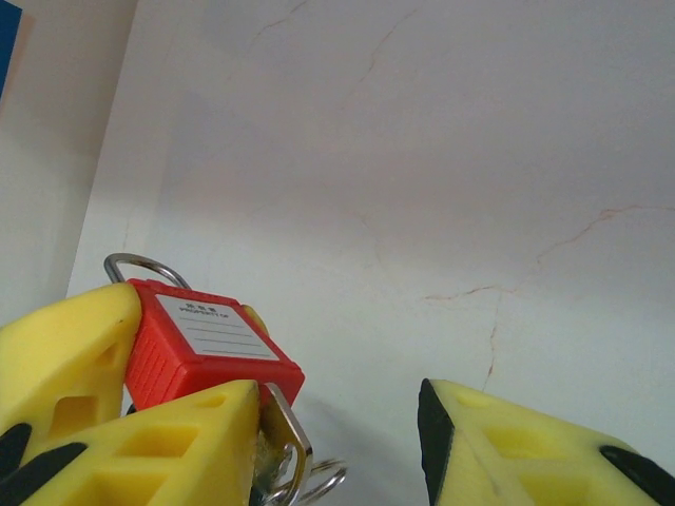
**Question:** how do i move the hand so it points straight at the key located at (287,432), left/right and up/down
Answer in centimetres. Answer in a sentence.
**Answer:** Shift it 1.2 cm left and 0.6 cm down.

